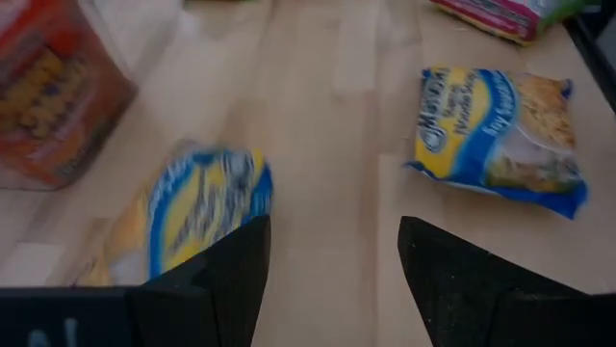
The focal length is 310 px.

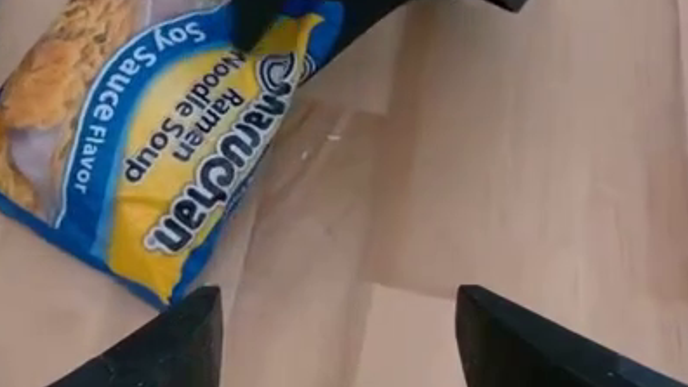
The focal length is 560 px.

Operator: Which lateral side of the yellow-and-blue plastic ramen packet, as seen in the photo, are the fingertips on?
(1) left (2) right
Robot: (2)
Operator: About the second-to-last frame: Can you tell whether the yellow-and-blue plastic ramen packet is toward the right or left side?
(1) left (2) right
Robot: (2)
